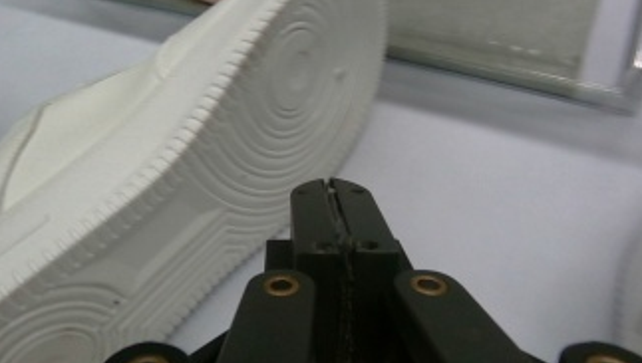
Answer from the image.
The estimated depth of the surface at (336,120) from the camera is twenty-three centimetres.
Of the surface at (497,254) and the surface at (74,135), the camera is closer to the surface at (74,135).
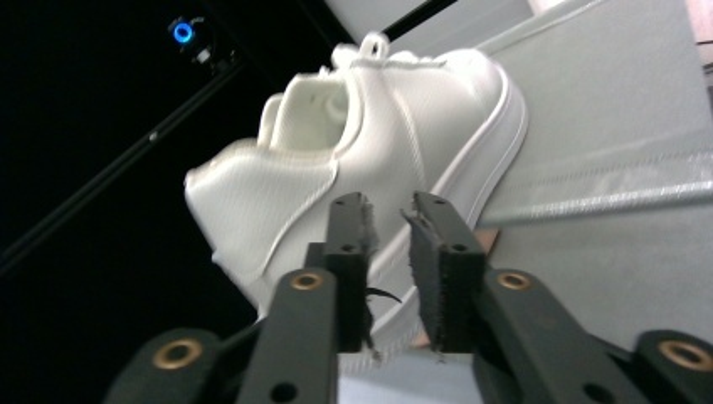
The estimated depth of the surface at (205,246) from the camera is one hundred twenty-four centimetres.
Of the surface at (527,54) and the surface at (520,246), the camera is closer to the surface at (527,54).
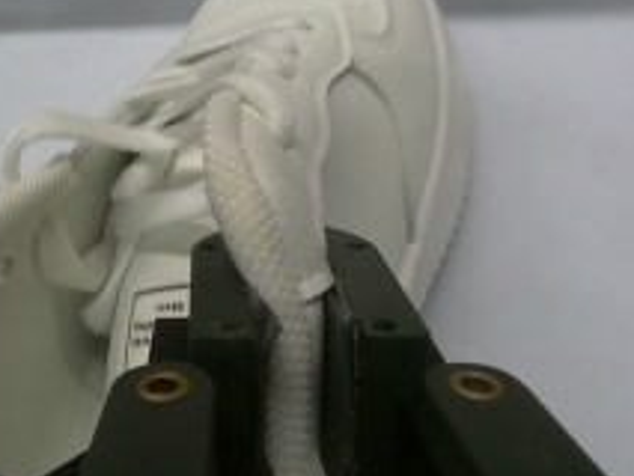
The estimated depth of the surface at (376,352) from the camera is eight centimetres.
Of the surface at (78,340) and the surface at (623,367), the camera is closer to the surface at (78,340).
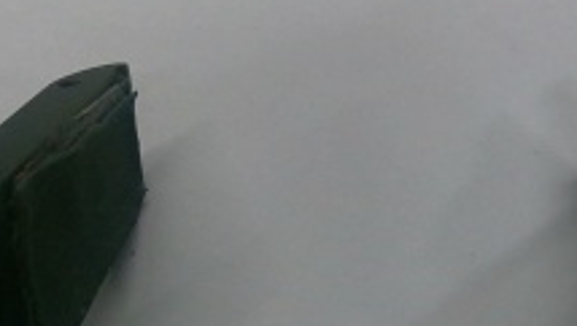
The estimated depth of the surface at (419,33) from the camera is twelve centimetres.
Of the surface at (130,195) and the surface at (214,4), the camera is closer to the surface at (130,195).
